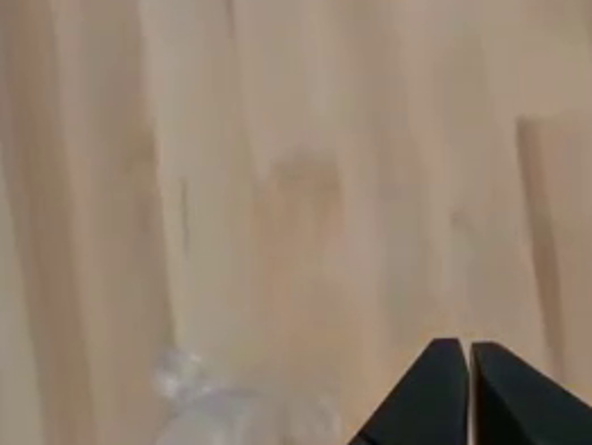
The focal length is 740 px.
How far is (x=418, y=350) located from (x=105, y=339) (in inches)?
6.08

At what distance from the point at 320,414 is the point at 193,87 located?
6.86 inches

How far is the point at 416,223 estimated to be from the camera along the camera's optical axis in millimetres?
361

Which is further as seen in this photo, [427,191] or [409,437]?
[427,191]

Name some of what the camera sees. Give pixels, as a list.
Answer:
- clear cup [223, 441]

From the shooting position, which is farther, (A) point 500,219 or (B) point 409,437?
(A) point 500,219

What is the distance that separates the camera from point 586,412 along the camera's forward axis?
0.251 feet

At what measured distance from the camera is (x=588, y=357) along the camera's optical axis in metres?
0.34

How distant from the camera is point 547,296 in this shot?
34.8 centimetres

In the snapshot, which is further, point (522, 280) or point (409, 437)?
point (522, 280)

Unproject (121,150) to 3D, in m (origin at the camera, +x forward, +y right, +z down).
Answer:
(0.387, -0.085, -0.035)

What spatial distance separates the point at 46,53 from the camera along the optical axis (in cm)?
39.7

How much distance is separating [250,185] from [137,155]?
59 mm

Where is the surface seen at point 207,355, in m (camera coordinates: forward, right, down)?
(0.372, -0.042, 0.065)

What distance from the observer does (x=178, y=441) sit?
37.0 centimetres

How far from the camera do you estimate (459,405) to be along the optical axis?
7.9 centimetres

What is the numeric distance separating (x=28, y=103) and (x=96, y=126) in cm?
3.6

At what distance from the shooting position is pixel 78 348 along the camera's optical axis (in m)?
0.38
